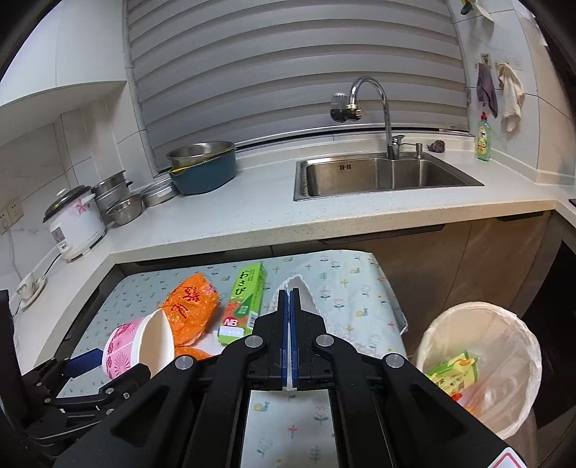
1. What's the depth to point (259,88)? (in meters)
The camera is 0.783 meters from point (259,88).
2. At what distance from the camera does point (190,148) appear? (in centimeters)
Estimated at 79.6 centimeters.
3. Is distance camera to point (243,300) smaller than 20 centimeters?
no
